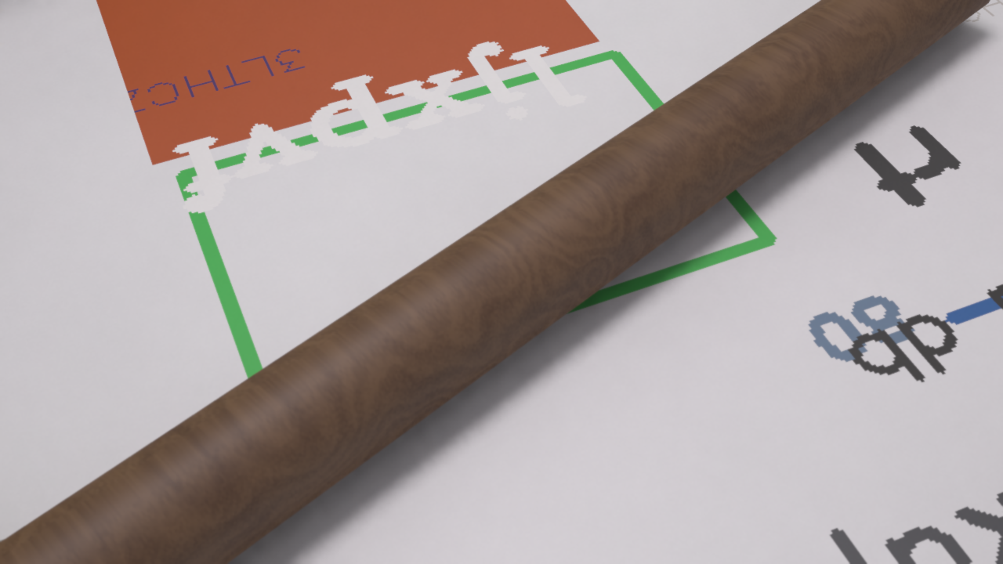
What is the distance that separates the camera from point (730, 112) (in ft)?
0.880

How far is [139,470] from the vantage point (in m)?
0.206

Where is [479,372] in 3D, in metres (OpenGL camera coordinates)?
(-0.004, -0.017, -0.238)

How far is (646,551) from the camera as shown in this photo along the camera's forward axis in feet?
0.726

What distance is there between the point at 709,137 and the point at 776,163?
0.117 ft

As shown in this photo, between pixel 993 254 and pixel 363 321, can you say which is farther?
pixel 993 254

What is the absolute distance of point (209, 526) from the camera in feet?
0.673

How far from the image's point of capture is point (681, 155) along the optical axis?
0.260 m

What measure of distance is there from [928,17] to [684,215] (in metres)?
0.089

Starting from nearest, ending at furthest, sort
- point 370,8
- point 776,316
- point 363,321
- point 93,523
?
point 93,523, point 363,321, point 776,316, point 370,8

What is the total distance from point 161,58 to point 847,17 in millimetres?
175

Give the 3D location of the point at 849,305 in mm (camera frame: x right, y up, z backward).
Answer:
(72, -5, -261)

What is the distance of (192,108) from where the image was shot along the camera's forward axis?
31.5 centimetres

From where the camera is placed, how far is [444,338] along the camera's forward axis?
22.9 cm

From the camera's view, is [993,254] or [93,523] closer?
[93,523]

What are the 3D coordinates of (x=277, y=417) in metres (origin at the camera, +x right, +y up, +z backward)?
(-0.038, -0.023, -0.214)

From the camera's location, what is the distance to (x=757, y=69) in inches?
10.88

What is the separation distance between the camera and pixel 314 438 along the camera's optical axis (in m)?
0.215

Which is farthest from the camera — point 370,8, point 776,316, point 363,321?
point 370,8

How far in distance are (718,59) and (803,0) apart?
3.7cm

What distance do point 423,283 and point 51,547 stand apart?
0.079 metres

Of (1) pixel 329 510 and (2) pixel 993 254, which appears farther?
(2) pixel 993 254

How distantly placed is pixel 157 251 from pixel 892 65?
0.578 ft
